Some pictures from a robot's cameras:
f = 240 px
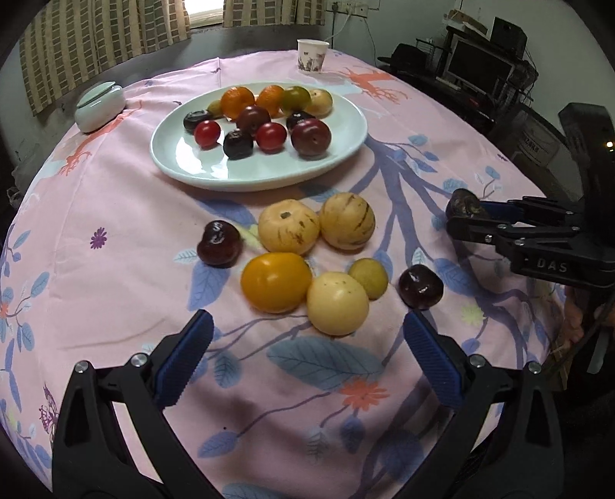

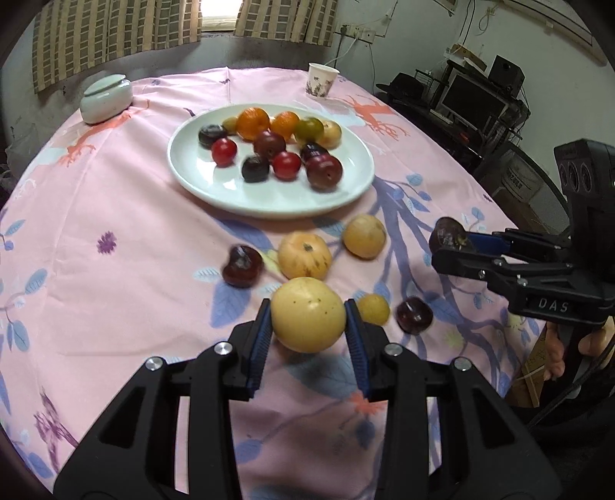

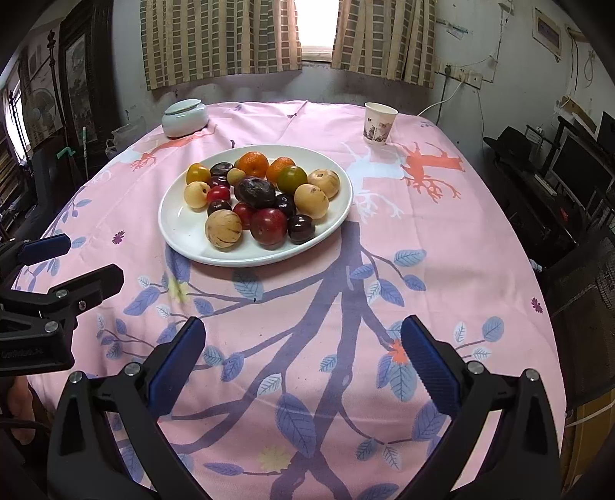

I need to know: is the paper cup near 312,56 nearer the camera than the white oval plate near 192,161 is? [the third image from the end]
No.

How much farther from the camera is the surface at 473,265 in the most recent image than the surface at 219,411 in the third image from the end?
5.0 inches.

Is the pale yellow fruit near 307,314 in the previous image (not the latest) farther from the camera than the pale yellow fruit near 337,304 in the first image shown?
No.

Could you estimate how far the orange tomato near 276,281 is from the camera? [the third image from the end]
5.0 inches.

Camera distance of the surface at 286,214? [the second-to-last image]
7.8 inches.

